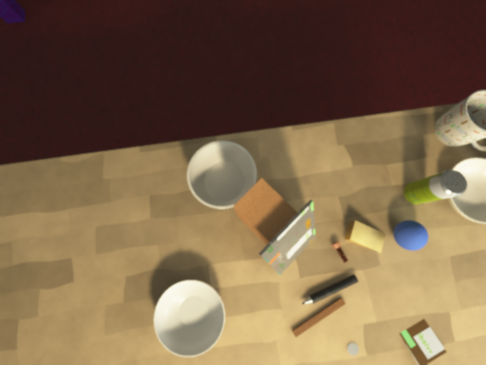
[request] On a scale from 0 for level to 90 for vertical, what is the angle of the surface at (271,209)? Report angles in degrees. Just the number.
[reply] 0
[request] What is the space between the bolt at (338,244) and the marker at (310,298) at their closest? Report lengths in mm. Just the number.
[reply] 31
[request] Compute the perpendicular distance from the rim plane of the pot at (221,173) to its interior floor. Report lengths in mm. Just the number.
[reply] 77
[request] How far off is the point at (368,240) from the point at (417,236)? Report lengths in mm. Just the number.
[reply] 96
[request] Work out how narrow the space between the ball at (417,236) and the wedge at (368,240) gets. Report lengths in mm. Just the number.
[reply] 17
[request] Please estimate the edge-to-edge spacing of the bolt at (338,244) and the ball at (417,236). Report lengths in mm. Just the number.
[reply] 115
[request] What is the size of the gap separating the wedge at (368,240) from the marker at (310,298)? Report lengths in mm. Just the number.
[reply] 68
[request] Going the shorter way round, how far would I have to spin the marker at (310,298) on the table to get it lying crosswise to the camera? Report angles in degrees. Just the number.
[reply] 24
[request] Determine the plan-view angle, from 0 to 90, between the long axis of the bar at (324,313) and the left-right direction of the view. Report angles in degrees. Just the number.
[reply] 31
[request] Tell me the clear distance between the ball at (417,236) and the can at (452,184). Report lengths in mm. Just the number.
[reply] 48
